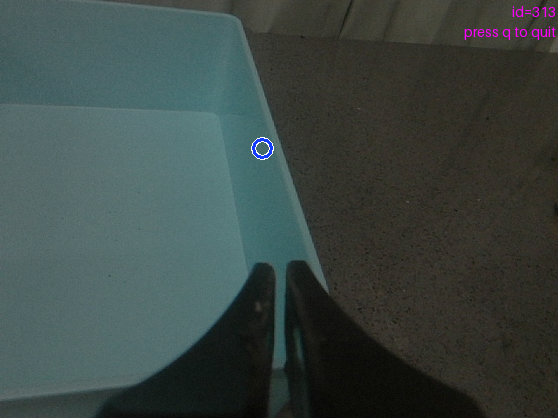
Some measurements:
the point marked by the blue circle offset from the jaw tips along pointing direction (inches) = 6.8
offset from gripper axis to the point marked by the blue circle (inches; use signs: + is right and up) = (-0.3, 0.0)
